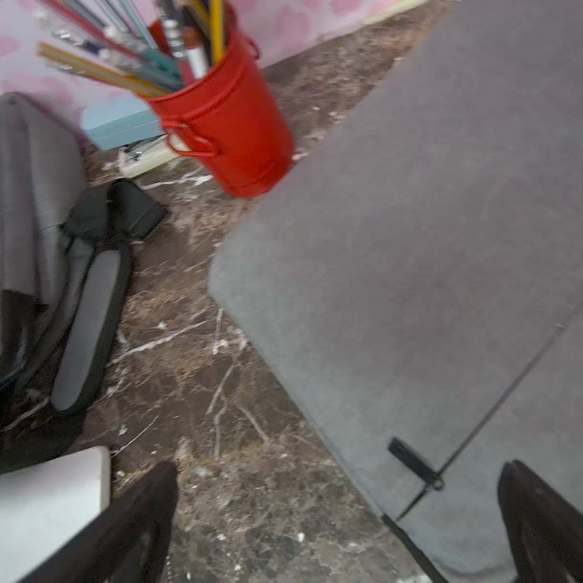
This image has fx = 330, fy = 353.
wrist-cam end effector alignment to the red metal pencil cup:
Left: 9.4 centimeters / up: 9.0 centimeters.
